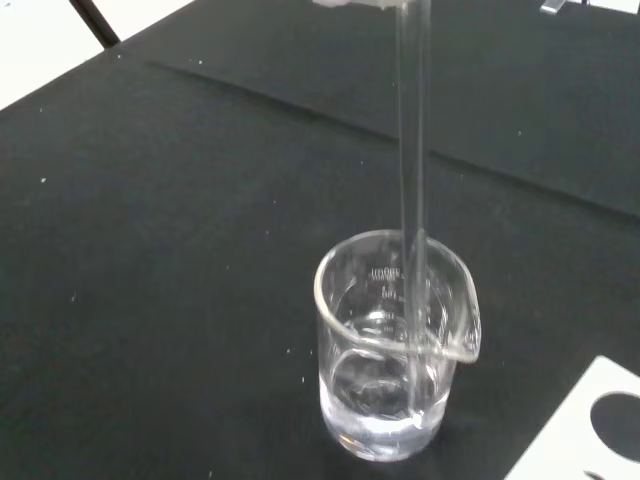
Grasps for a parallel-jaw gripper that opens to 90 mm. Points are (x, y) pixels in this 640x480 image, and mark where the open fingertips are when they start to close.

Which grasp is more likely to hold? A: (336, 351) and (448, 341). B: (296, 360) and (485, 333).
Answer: B

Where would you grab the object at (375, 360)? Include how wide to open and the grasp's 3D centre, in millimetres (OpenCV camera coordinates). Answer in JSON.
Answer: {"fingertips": [[294, 310], [491, 337]], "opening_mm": 90, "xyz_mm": [31, 38, 279]}

